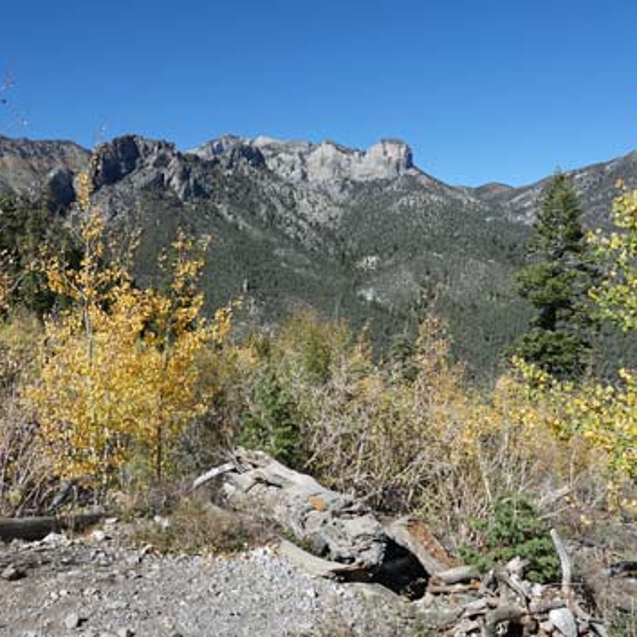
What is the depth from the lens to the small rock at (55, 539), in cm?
595.3
